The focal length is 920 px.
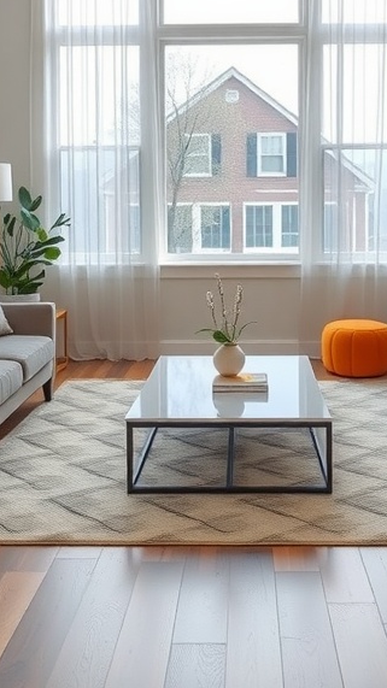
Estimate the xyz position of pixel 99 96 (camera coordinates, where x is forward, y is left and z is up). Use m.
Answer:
(6.59, 0.69, 1.81)

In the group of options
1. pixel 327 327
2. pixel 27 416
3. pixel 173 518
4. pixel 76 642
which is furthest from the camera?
pixel 327 327

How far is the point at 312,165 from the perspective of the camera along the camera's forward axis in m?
6.61

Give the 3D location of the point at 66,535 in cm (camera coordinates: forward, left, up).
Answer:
(335, 45, -67)

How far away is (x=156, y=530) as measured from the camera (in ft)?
11.1

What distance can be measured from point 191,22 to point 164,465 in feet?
12.7

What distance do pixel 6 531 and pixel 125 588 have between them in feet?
2.23

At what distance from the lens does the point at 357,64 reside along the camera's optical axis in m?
6.48

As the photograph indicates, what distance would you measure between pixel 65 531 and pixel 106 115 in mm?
3987

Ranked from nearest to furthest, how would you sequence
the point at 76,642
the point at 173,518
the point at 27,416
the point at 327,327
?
1. the point at 76,642
2. the point at 173,518
3. the point at 27,416
4. the point at 327,327

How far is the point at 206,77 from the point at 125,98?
652 mm

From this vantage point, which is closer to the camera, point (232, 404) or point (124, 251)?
point (232, 404)

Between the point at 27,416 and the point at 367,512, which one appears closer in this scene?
the point at 367,512

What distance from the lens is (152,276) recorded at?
6.77 metres

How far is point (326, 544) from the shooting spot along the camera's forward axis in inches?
128

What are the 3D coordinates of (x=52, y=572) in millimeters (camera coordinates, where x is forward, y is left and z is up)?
(3063, 451, -729)

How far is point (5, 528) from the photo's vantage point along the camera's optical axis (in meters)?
3.45

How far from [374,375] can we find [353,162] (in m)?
1.62

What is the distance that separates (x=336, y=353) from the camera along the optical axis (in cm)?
604

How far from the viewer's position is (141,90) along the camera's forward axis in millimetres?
6609

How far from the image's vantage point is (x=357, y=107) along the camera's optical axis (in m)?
6.53

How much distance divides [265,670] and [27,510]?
4.87 feet

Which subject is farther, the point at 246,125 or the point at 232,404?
the point at 246,125
